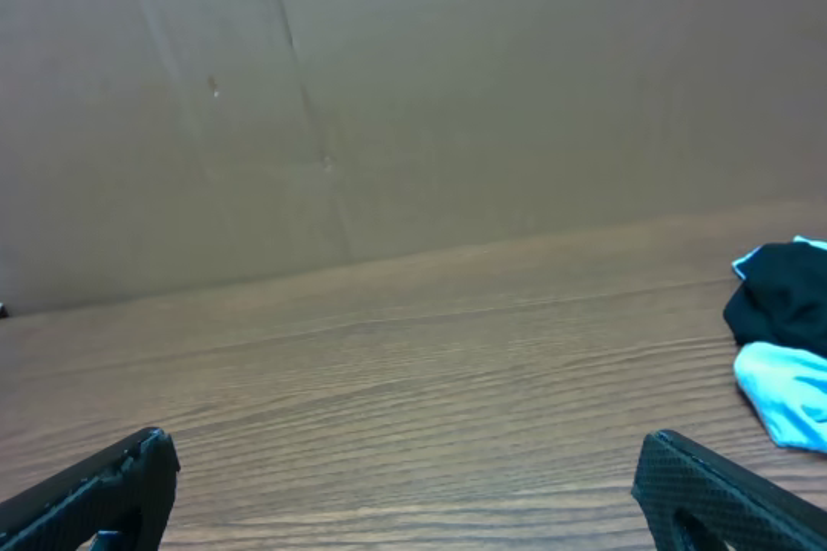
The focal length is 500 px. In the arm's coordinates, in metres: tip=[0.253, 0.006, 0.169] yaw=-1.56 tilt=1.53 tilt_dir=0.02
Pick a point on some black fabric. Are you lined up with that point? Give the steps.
Black fabric: pixel (813, 303)
Spot straight below the gripper: below the picture
Error right in the picture ~ 0.254 m
Error up in the picture ~ 0.222 m
Picture right, in the arm's axes = (cos(yaw), sin(yaw)) = (cos(-1.56), sin(-1.56)) = (0.011, -1.000)
Picture up, in the arm's axes = (-sin(yaw), cos(yaw)) = (1.000, 0.011)
Move = error right * picture right + error up * picture up = 0.254 * (0.011, -1.000) + 0.222 * (1.000, 0.011) = (0.225, -0.252) m
Target = tip + move = (0.253, 0.006) + (0.225, -0.252) = (0.478, -0.246) m
Distance to move = sqrt(0.225**2 + (-0.252)**2) = 0.338 m
Lined up (within 0.02 m)? 0.338 >= 0.02, so no
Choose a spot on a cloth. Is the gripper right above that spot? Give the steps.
Cloth: pixel (810, 392)
Spot straight below the gripper: below the picture
Error right in the picture ~ 0.213 m
Error up in the picture ~ 0.160 m
Picture right, in the arm's axes = (cos(yaw), sin(yaw)) = (cos(-1.56), sin(-1.56)) = (0.011, -1.000)
Picture up, in the arm's axes = (-sin(yaw), cos(yaw)) = (1.000, 0.011)
Move = error right * picture right + error up * picture up = 0.213 * (0.011, -1.000) + 0.160 * (1.000, 0.011) = (0.162, -0.211) m
Target = tip + move = (0.253, 0.006) + (0.162, -0.211) = (0.415, -0.205) m
Distance to move = sqrt(0.162**2 + (-0.211)**2) = 0.266 m
Lined up (within 0.02 m)? 0.266 >= 0.02, so no
